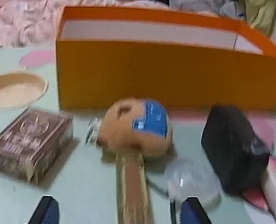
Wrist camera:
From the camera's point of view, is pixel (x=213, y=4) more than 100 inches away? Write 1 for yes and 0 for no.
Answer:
0
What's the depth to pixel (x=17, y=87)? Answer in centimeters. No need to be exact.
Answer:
27 centimeters or so.
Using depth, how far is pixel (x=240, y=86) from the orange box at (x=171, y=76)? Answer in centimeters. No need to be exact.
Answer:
7 centimeters
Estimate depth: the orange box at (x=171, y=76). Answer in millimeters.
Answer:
The depth is 226 millimeters.
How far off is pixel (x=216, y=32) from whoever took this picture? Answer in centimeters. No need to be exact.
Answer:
Close to 34 centimeters.
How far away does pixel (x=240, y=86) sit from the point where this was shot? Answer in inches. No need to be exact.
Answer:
About 10 inches.
